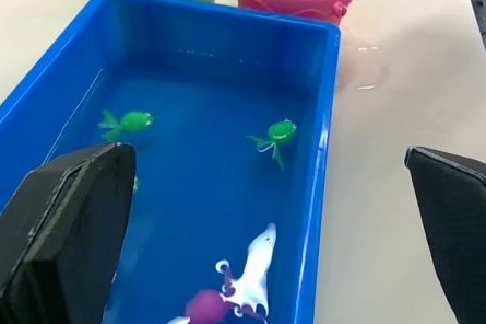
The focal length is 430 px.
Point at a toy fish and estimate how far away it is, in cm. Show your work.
Position in the image: (134, 122)
Edge pixels: (98, 126), (149, 126)
Size in pixels = 149 - 98 = 51 px
Real size: about 3.7 cm
Depth = focal length * real size / size in pixels = 430 * 3.7 / 51 = 31.2 cm
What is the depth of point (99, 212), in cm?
7.3
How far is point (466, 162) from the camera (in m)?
0.08
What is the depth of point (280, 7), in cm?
35.1
